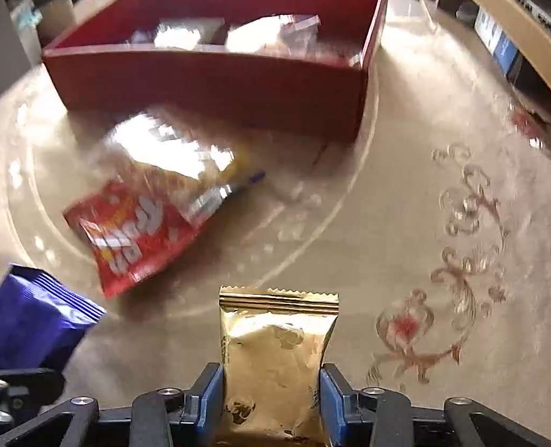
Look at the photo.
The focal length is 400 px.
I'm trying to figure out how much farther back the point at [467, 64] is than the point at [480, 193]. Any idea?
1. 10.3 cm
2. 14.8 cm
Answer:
1
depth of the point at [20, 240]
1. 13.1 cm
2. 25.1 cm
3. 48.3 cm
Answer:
2
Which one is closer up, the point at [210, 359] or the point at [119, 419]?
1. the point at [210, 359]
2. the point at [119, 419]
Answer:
2
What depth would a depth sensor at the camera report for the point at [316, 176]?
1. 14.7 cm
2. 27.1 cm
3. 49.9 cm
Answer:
2
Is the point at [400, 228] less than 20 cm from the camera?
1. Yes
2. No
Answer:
2
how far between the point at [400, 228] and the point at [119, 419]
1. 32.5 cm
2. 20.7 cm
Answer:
2
